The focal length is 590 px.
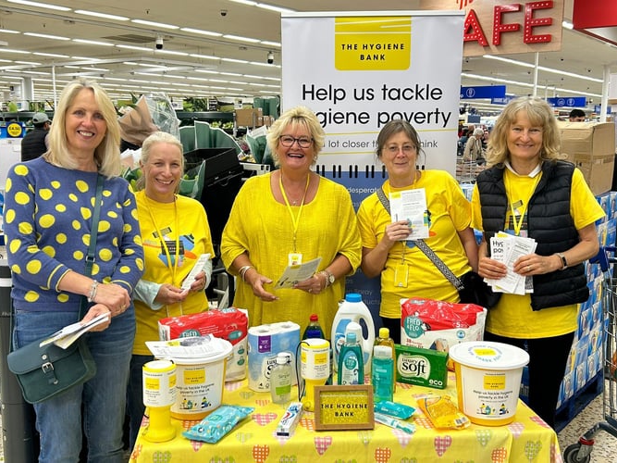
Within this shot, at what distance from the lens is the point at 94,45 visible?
17764 millimetres

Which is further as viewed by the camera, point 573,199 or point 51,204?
point 573,199

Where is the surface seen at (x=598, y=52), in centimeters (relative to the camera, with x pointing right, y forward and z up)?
(858, 1747, 529)

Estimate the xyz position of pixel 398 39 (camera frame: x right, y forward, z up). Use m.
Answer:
(0.46, 3.06, 0.99)

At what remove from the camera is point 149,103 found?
3.41 metres

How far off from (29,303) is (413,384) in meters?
1.32

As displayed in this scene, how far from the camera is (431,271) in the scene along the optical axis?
2.54 metres

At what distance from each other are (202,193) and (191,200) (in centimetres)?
93

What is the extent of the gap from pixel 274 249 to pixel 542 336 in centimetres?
115

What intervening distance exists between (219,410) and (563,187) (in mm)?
1557

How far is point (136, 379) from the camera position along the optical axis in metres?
2.46

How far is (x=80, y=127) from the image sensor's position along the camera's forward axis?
204 centimetres

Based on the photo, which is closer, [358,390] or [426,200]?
[358,390]

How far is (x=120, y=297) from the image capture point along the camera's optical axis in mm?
2006

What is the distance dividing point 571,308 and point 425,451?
1.08 metres

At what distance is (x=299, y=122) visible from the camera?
2.46m

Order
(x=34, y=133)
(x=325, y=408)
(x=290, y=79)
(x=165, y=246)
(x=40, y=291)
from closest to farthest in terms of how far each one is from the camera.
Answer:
(x=325, y=408)
(x=40, y=291)
(x=165, y=246)
(x=290, y=79)
(x=34, y=133)

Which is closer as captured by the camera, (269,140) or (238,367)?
(238,367)

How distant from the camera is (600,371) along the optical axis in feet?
13.2

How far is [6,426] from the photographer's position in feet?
7.80

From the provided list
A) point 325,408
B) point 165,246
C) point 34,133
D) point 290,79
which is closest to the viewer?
point 325,408

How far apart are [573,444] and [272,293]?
193 centimetres

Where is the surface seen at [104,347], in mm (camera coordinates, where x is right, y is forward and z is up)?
(-733, 2142, -418)
